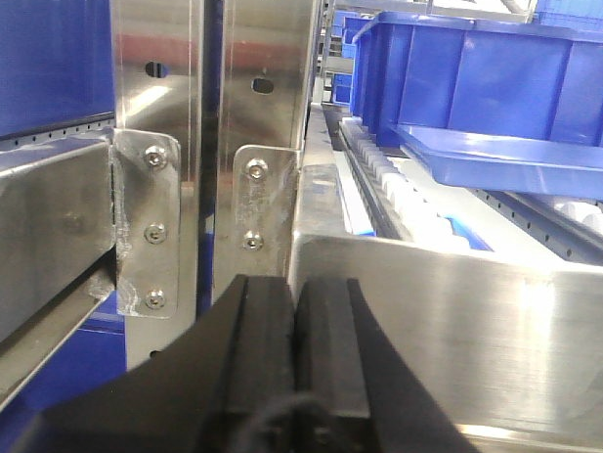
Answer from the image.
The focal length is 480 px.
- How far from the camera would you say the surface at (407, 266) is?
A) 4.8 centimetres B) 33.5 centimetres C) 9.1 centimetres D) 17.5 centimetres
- D) 17.5 centimetres
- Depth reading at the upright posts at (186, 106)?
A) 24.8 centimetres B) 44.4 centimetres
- A) 24.8 centimetres
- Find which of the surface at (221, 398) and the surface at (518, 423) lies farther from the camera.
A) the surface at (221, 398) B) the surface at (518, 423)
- B) the surface at (518, 423)
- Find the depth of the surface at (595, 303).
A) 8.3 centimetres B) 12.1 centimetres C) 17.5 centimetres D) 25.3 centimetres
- C) 17.5 centimetres
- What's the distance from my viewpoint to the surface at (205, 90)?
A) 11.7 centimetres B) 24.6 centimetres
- B) 24.6 centimetres
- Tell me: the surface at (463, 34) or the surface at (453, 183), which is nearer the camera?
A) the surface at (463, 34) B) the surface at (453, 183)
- B) the surface at (453, 183)
